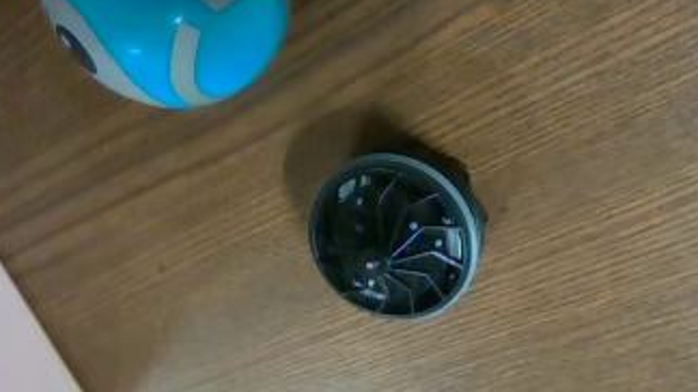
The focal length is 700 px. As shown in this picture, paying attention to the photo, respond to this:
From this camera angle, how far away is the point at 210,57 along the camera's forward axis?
0.586 feet

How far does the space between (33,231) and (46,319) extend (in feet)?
0.132

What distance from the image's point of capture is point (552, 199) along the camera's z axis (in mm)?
206

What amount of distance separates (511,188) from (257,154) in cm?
8.4

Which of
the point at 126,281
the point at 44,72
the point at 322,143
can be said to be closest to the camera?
the point at 322,143

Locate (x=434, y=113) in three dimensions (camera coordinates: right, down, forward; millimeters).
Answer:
(26, -25, 211)

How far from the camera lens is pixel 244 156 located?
24.0cm

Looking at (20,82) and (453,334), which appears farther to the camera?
(20,82)

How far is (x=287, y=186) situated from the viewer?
238 mm

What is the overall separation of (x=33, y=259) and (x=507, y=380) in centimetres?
18.9

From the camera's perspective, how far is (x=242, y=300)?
262 millimetres

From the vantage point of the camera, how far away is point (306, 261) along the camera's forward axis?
246 millimetres

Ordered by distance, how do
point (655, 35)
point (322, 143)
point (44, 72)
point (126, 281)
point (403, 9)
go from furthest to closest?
point (126, 281) → point (44, 72) → point (322, 143) → point (403, 9) → point (655, 35)

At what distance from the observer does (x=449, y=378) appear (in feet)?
0.791

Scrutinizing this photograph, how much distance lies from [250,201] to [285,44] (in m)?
0.055

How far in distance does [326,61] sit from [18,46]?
11.1 cm

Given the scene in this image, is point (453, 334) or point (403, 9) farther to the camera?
point (453, 334)

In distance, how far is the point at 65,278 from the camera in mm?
289

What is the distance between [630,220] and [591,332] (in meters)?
0.041

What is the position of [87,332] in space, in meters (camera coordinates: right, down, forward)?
(-0.104, 0.056, 0.296)

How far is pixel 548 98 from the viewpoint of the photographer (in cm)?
19.7

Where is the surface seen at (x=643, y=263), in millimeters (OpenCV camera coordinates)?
(90, 20, 202)

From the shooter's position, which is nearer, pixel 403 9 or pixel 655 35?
pixel 655 35
